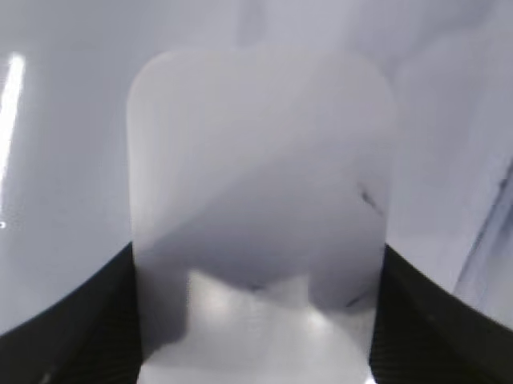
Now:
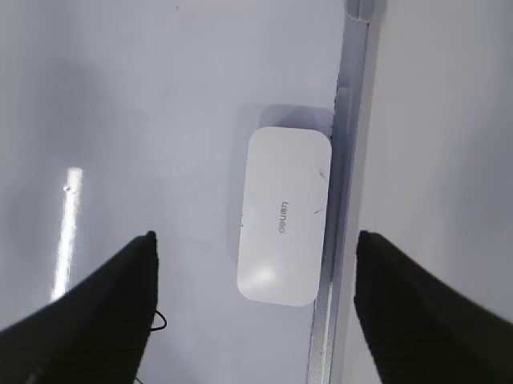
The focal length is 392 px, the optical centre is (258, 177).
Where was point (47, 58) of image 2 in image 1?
out of view
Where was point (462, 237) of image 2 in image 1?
out of view
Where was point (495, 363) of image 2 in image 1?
on the gripper
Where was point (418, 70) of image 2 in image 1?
out of view
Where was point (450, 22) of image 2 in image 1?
out of view
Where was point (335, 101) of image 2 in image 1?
out of view
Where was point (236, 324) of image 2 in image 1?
out of view
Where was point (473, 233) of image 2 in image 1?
out of view
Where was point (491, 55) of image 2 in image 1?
out of view
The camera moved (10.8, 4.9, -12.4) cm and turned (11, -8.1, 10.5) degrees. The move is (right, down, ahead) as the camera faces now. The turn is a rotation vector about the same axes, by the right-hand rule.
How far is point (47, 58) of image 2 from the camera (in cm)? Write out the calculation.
Match in image 1: out of view, so can't triangulate
Depth by eye ≈ 33.0 cm
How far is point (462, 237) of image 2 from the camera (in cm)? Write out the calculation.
Match in image 1: out of view, so can't triangulate
Depth by eye ≈ 30.7 cm
